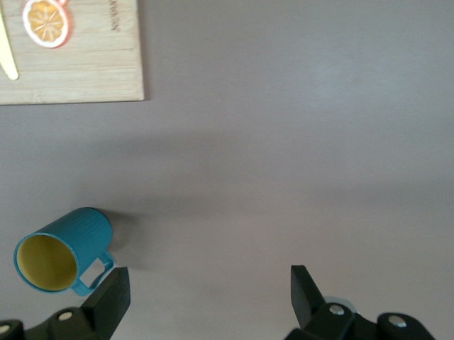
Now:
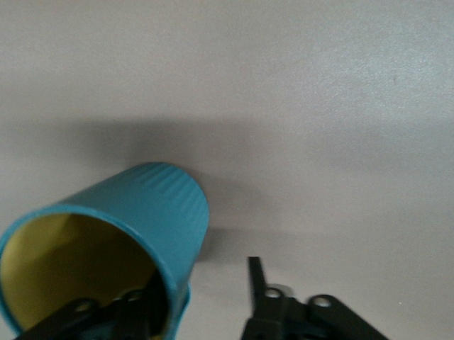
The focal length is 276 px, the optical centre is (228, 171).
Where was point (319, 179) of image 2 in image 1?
[179, 193]
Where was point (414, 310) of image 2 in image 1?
[234, 252]
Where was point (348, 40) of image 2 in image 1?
[181, 132]
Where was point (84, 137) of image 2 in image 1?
[67, 181]
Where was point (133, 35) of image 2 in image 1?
[86, 134]
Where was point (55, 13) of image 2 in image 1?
[49, 126]
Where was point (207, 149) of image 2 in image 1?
[127, 183]
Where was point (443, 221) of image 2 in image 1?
[237, 208]
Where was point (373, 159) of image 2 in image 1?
[201, 182]
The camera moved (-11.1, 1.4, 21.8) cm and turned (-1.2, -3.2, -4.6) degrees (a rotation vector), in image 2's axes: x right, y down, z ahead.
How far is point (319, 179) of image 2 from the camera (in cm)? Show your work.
Match in image 1: (179, 193)
Lens distortion: small
Corrected for the turn = (179, 193) rotated by (1.2, 3.2, 4.6) degrees = (193, 184)
Shift in x = 193 - 319 = -126 px
Pixels from centre = 193 - 228 = -35 px
Depth = (focal length * move right - pixels from centre * move ahead) / shift = (276 * (-11.1) - (-35) * 21.8) / (-126) = (-3063.6 - (-763)) / (-126) = -2300.6 / (-126) = 18.3 cm
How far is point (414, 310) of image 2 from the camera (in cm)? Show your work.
Match in image 1: (234, 252)
Lens distortion: small
Corrected for the turn = (234, 252) rotated by (1.2, 3.2, 4.6) degrees = (243, 247)
Shift in x = 243 - 414 = -171 px
Pixels from centre = 243 - 228 = 15 px
Depth = (focal length * move right - pixels from centre * move ahead) / shift = (276 * (-11.1) - 15 * 21.8) / (-171) = (-3063.6 - 327) / (-171) = -3390.6 / (-171) = 19.8 cm
